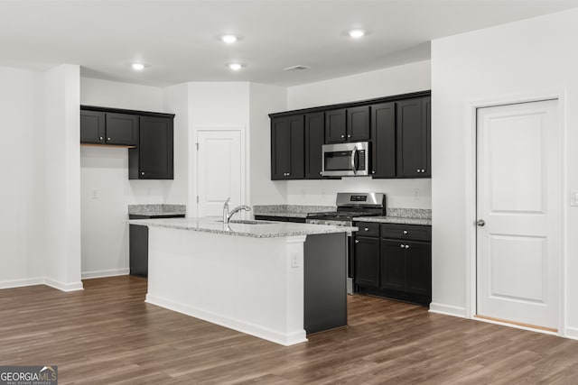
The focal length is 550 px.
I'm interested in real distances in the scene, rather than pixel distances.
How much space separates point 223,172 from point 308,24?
320 centimetres

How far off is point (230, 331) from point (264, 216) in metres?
3.06

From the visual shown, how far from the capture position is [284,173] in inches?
308

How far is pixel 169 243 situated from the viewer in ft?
18.8

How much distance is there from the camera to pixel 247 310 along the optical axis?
469cm

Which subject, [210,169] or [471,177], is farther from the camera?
[210,169]

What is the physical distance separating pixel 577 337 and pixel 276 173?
4515 millimetres

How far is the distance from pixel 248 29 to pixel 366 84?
7.90 ft

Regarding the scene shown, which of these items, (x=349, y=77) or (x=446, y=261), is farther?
(x=349, y=77)

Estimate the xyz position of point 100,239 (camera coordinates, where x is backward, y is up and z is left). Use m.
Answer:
(-7.70, -0.66, 2.64)

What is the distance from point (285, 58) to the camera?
638 centimetres

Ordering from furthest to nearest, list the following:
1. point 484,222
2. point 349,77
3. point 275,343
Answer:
point 349,77 → point 484,222 → point 275,343

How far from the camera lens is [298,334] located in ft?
14.4

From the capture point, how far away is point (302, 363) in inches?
151

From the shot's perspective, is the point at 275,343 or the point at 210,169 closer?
the point at 275,343

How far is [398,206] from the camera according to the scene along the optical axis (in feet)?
22.2

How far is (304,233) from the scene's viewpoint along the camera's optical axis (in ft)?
14.2

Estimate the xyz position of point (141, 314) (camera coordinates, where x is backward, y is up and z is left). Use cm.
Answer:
(-541, -120, 145)

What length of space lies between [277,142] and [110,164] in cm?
239

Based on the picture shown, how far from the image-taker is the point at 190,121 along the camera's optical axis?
7.79m

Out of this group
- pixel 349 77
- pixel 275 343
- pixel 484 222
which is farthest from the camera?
pixel 349 77

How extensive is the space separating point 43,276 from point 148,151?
7.15 ft

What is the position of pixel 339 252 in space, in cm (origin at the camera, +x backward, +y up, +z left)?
(-485, -53, -44)
